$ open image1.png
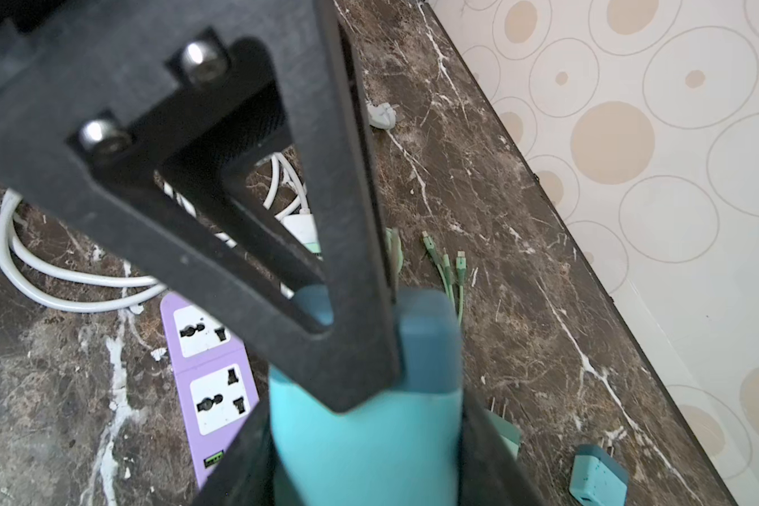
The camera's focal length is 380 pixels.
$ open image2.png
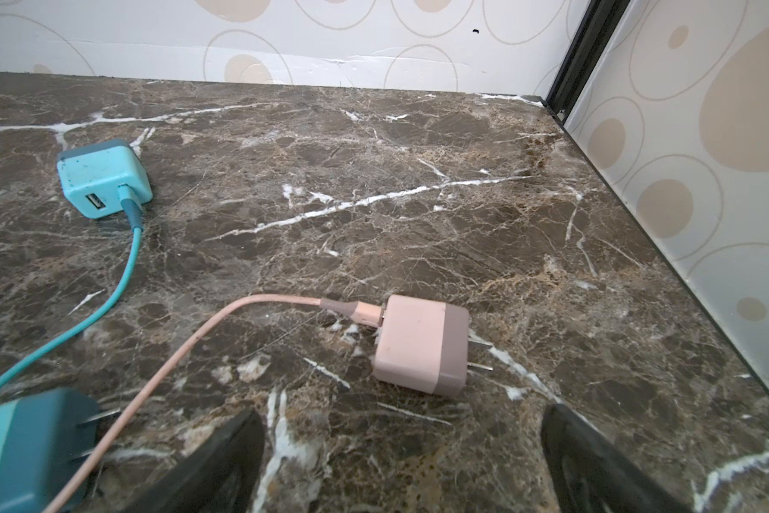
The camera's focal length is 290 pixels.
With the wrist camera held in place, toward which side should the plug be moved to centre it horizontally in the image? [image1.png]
left

